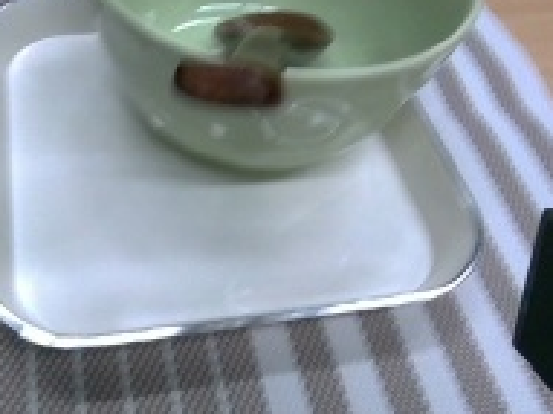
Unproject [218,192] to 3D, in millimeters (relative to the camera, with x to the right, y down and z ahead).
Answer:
(-20, -5, 211)

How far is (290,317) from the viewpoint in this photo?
0.566 ft

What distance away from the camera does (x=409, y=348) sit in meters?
0.194

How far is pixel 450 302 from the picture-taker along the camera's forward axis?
20.7 cm

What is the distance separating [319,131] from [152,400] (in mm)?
90

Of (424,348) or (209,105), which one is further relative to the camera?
(424,348)

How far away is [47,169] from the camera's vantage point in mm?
204

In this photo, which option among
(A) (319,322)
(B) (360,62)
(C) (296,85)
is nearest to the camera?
(C) (296,85)

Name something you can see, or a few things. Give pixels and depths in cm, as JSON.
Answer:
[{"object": "white tray", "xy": [154, 244], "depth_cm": 19.5}, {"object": "green bowl", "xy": [279, 4], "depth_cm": 25.2}, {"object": "brown spoon", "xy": [233, 76], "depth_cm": 16.2}]

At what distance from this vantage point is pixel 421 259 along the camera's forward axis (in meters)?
0.212

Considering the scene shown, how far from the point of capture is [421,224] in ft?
0.721

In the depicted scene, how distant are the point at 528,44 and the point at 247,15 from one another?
136 mm

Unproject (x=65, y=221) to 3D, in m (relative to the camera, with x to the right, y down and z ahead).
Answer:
(-0.068, 0.005, 0.194)

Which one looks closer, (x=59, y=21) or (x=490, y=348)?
(x=490, y=348)

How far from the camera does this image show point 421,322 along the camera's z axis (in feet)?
0.657

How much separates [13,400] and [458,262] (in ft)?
0.441

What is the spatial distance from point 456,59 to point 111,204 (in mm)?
166

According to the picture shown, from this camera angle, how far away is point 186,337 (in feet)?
0.589
